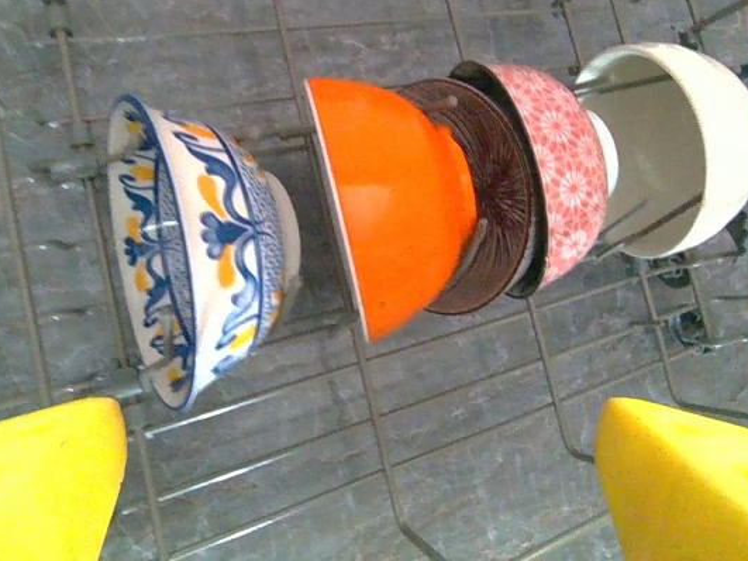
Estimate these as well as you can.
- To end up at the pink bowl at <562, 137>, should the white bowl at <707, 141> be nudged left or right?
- Left.
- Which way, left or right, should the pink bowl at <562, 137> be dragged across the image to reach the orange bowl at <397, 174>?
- Left.
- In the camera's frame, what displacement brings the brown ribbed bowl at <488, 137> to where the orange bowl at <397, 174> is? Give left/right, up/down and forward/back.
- Left by 4.0 cm / down by 1.8 cm / back by 3.0 cm.
